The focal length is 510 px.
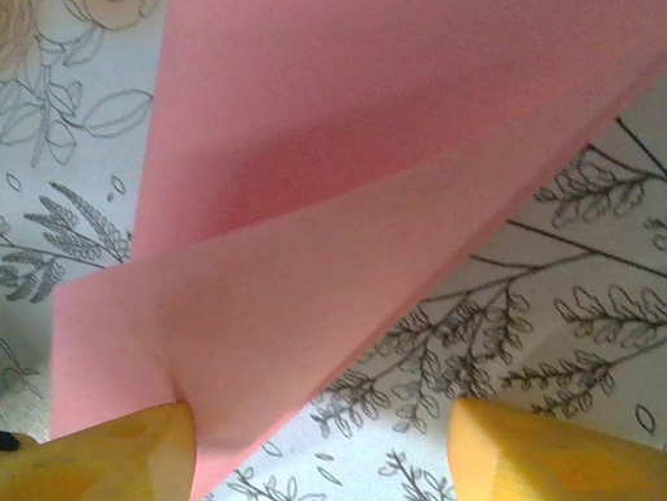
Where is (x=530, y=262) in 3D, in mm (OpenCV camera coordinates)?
(32, 2, 85)

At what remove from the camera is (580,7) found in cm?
7.3

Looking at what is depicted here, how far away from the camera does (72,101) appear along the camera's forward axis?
0.368ft

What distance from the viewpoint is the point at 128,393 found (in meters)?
0.12

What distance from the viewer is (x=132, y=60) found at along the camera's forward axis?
104 millimetres

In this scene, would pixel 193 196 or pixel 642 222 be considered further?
pixel 193 196

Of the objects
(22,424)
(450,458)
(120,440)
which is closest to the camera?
(120,440)

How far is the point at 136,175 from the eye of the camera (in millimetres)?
110

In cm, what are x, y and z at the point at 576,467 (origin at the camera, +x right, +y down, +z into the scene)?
(3.4, 3.1, 7.4)

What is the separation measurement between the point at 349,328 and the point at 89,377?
0.07 metres

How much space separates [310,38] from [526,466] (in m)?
0.07

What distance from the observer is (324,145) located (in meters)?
0.09

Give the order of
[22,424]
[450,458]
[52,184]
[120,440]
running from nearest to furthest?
[120,440]
[450,458]
[52,184]
[22,424]

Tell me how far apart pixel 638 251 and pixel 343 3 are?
0.202ft

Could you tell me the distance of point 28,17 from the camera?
11.2cm

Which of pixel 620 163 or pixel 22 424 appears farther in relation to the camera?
pixel 22 424

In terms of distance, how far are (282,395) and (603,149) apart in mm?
75

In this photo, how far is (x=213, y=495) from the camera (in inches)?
4.87

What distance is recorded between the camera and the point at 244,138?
0.315 ft

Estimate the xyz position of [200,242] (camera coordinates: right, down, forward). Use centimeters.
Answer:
(-2.8, -0.2, 10.4)

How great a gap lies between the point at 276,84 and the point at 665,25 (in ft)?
0.20

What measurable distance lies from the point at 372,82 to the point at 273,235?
33 mm

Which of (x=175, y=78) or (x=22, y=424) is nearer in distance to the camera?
(x=175, y=78)
